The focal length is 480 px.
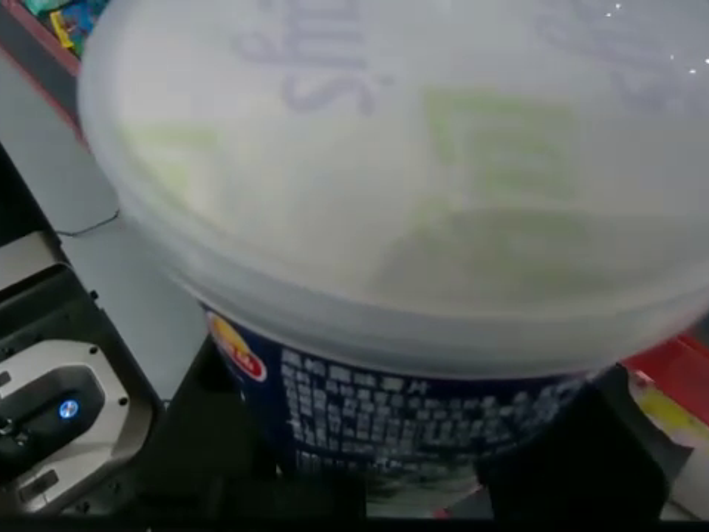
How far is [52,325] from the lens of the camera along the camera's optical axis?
1.416 ft

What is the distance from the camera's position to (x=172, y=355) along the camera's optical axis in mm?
1243

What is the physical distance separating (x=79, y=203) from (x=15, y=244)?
1.16 meters

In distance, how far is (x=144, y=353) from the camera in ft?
4.11

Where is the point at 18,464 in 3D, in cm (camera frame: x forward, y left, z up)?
(37.4, 27.0, -16.0)

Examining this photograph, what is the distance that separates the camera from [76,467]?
370 millimetres

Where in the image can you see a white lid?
(452, 207)

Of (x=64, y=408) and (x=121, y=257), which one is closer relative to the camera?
(x=64, y=408)

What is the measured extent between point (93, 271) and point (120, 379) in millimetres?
1132

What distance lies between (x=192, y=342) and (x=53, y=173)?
2.623 feet

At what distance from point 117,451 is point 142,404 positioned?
0.133 feet

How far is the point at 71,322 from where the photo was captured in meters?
0.43

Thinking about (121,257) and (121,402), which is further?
(121,257)

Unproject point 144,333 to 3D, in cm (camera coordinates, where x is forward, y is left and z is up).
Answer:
(127.9, 56.9, -18.3)

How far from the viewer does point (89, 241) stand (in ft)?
4.71

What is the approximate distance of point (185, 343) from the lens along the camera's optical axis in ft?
4.12

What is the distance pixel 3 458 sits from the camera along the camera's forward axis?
1.216ft
